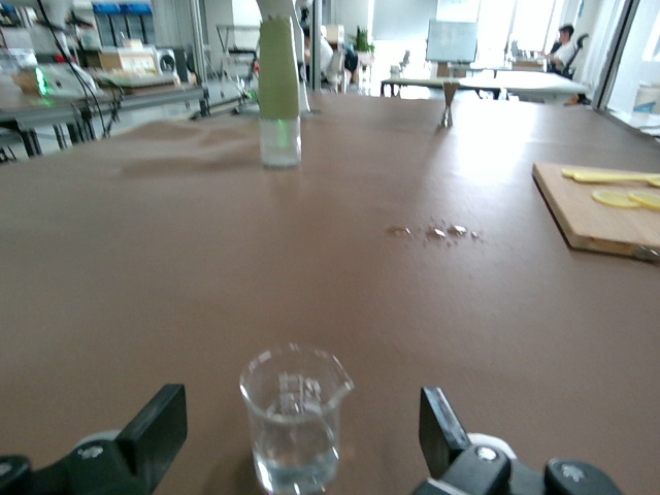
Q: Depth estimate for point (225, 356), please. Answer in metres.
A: Roughly 0.281 metres.
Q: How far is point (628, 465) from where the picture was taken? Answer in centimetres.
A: Depth: 21.4 centimetres.
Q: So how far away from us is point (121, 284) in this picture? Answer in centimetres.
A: The camera is 35.9 centimetres from point (121, 284).
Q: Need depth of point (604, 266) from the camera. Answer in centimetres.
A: Close to 41.2 centimetres.
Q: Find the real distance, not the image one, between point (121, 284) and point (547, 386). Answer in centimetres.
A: Estimated: 35.3 centimetres.
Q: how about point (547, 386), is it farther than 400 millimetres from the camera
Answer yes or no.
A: No.
